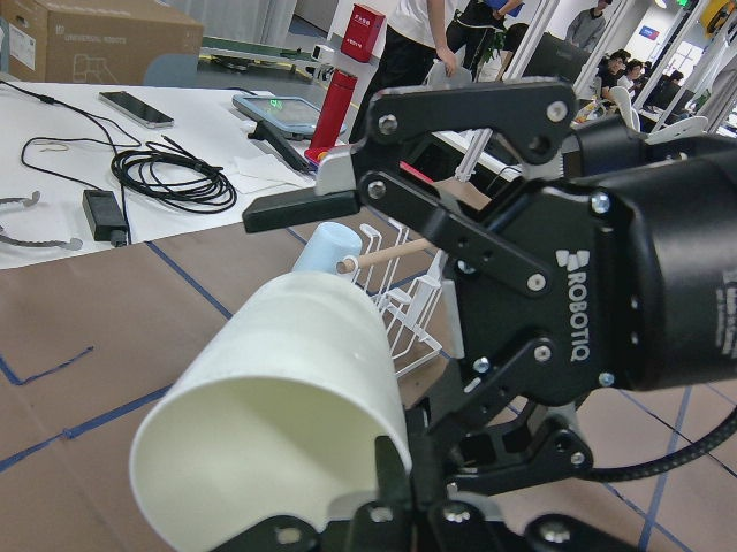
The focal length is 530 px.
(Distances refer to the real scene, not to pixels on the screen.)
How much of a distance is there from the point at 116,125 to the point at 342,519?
1.22 m

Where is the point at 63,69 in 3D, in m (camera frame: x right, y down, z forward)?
(-1.466, -0.997, 2.537)

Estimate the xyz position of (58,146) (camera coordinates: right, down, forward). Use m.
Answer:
(-0.585, -0.247, 0.996)

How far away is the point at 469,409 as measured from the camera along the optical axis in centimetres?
18.1

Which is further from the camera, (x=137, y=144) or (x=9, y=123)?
(x=137, y=144)

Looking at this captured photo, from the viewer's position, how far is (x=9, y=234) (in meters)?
0.76

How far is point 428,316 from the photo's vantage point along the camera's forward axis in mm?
798

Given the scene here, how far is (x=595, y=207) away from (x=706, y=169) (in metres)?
0.04

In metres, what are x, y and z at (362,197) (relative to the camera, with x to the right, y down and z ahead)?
(-0.003, -0.024, 0.160)

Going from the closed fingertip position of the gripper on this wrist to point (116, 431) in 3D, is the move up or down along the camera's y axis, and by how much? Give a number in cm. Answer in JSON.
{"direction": "down", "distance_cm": 8.6}

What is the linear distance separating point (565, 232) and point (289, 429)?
121 mm

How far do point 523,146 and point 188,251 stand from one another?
0.68 m

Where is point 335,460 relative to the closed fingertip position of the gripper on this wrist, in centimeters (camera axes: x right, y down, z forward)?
(-2.6, 1.0, 3.7)

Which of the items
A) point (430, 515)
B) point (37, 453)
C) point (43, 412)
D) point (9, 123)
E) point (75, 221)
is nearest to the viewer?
point (430, 515)

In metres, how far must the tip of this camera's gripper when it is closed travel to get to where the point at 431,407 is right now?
0.04

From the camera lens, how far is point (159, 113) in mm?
1252

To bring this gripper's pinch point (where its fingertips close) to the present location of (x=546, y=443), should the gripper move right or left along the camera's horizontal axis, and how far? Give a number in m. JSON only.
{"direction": "right", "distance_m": 0.050}

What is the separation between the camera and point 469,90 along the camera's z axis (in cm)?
15.0

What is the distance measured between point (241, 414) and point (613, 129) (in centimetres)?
18.9

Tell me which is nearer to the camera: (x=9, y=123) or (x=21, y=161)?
(x=21, y=161)

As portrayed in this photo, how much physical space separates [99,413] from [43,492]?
90mm

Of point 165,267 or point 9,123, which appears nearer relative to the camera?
point 165,267

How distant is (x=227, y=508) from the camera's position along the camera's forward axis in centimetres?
18.3

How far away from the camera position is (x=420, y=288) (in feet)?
2.35

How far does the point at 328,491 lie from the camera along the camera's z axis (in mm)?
194

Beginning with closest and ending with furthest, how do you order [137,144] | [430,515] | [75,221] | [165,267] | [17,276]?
1. [430,515]
2. [17,276]
3. [165,267]
4. [75,221]
5. [137,144]

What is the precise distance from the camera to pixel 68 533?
41.5cm
